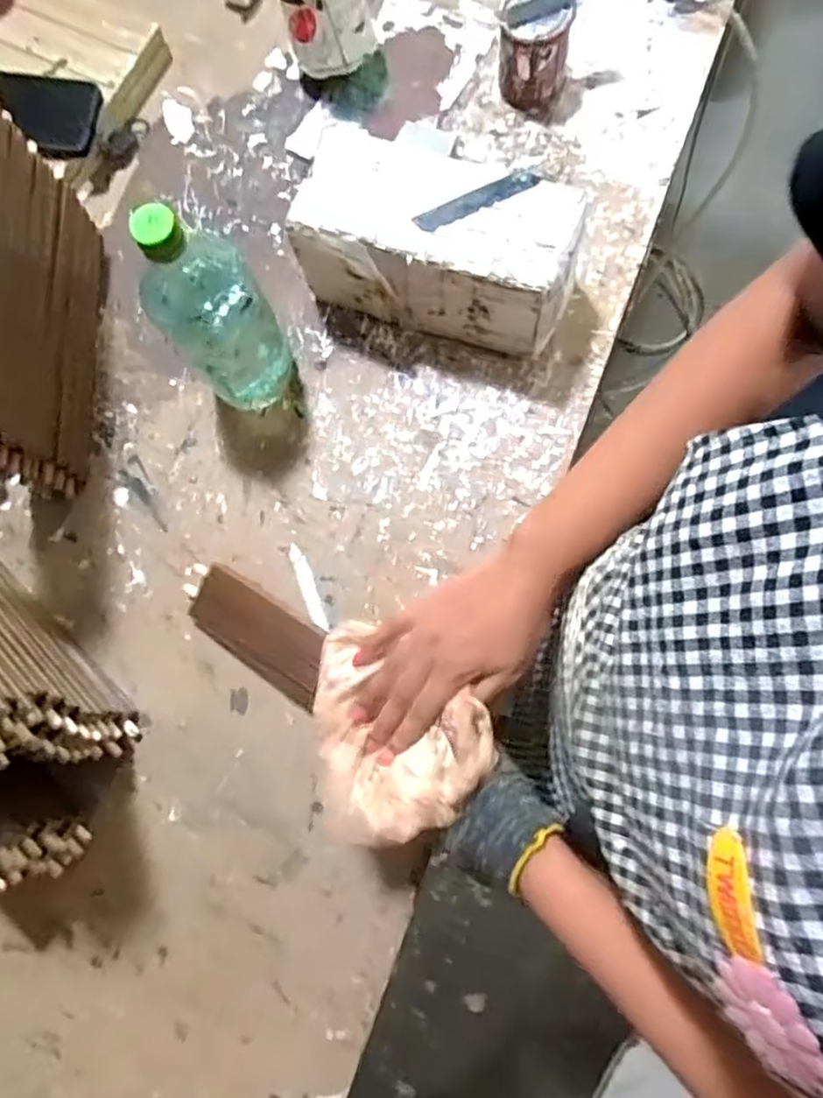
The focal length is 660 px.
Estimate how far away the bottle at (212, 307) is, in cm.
51.6
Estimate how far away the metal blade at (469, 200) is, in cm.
50.9
